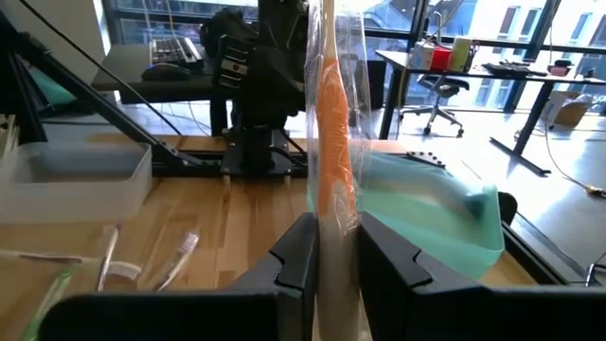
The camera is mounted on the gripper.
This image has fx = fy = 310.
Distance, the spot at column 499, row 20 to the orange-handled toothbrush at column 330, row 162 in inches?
approximately 167.6 inches
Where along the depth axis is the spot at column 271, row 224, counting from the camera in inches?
approximately 17.6 inches
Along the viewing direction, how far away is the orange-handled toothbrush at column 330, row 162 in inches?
approximately 3.8 inches
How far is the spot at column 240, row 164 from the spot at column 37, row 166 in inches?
approximately 12.0 inches
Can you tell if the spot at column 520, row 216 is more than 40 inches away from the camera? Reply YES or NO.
YES
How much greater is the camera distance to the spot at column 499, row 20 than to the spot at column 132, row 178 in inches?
approximately 117.6 inches
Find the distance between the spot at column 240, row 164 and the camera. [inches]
approximately 21.5 inches
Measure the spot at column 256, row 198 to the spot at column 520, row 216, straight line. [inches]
approximately 85.2 inches
